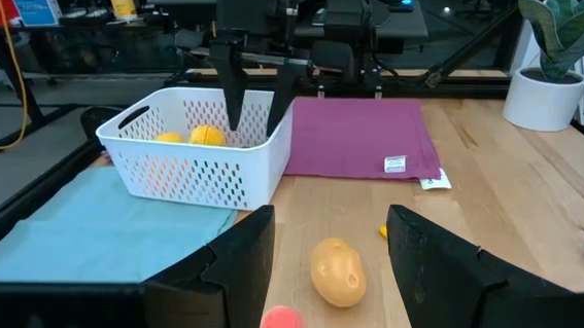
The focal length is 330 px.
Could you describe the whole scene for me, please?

A wooden table holds a light blue cloth on the left, a maroon cloth towards the back and a white perforated basket with yellow items in it. A tan, potato-like object and a partly visible reddish one lie near the gripper fingers in the foreground, while another black gripper reaches in above the basket. A plant in a white pot stands at the right.

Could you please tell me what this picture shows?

It shows a robot workspace where black grippers are positioned around a wooden table holding a white basket, folded cloths and a few small objects.

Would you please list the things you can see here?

I can see black grippers, a white basket with yellow items inside, a light blue cloth, a maroon cloth, a tan potato-like object, a partly visible red object, a bit of something yellow and a potted plant.

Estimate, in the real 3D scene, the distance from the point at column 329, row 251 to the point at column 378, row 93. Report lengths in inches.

17in

